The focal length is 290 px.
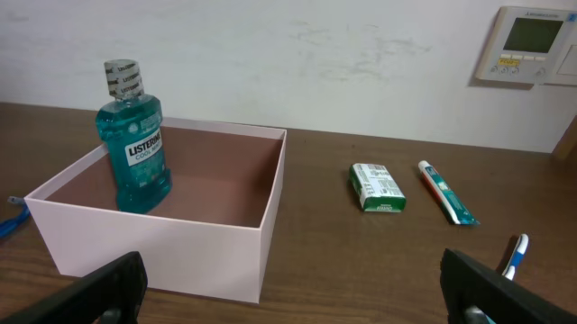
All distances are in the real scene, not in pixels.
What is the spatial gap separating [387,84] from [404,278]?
15.52 inches

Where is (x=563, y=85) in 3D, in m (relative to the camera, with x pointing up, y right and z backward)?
(0.145, 0.536, -0.559)

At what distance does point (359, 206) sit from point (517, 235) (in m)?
0.207

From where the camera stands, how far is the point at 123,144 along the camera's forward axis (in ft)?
0.978

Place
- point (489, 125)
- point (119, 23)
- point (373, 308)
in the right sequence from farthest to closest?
point (489, 125), point (119, 23), point (373, 308)

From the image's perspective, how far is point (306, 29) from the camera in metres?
0.532

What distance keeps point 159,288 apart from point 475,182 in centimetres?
50.0

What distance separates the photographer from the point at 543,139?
618 millimetres

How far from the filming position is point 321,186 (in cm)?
44.2

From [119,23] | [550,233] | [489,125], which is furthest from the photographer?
[489,125]

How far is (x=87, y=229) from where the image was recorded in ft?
0.768

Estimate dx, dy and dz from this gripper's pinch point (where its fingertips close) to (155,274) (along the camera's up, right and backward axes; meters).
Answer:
(-0.066, -0.115, -0.162)

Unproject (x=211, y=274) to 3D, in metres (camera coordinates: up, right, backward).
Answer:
(-0.096, -0.063, -0.246)

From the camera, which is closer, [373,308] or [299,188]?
[373,308]

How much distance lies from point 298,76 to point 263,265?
0.410 m

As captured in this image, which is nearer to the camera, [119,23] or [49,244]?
[49,244]

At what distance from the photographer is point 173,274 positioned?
252 mm

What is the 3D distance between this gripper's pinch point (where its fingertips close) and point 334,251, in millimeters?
250

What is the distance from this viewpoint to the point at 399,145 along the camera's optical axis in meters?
0.602

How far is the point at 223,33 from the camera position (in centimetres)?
54.4

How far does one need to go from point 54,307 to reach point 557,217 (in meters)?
0.576

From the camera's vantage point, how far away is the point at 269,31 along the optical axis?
0.538 meters

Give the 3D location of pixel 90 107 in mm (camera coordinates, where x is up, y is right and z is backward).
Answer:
(118, -428, -636)

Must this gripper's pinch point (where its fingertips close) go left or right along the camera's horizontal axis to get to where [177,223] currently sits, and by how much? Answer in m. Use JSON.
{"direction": "left", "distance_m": 0.081}

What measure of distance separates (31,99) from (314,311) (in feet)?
2.431

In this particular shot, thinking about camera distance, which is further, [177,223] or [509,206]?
[509,206]

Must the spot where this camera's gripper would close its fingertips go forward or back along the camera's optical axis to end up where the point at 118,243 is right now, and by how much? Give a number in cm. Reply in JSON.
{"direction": "forward", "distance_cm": 14.4}
